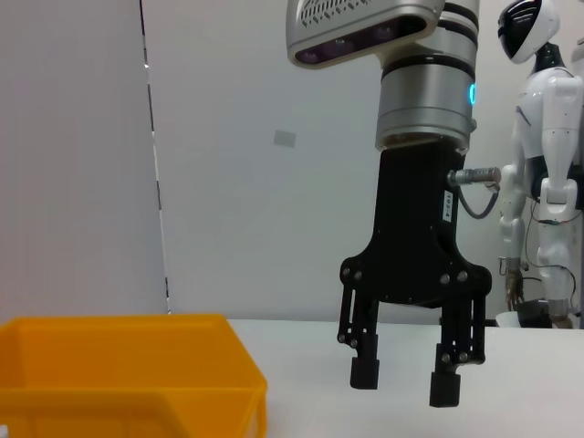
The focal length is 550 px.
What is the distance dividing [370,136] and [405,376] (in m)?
0.32

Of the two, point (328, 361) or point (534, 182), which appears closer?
point (328, 361)

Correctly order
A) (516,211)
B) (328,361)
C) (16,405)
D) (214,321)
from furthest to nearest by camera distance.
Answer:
(516,211), (328,361), (214,321), (16,405)

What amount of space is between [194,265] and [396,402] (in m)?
0.39

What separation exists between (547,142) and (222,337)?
1.59 metres

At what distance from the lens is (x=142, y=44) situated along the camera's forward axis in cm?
79.2

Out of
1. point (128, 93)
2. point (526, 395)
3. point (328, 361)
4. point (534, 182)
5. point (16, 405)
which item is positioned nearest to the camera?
point (16, 405)

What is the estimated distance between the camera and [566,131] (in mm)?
1699

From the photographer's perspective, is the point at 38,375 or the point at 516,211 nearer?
the point at 38,375

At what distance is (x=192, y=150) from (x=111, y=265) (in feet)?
0.67

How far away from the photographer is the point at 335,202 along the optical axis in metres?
0.77

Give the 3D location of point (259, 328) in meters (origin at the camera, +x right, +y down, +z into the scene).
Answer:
(-0.036, 0.148, 0.767)

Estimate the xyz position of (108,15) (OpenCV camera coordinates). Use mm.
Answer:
(-226, -264, 715)

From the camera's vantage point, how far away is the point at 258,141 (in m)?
0.78

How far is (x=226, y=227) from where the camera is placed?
808 millimetres

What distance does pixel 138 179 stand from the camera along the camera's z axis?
767mm

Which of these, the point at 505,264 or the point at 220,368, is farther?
the point at 505,264

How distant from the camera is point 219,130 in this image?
2.584ft

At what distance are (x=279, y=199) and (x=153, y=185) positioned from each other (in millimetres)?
185

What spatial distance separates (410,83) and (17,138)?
0.40 metres

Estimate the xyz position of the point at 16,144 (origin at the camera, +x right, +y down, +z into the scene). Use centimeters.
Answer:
(-26.2, -7.5, 54.7)

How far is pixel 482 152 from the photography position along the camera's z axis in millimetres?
2422

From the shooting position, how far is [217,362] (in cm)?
45.3
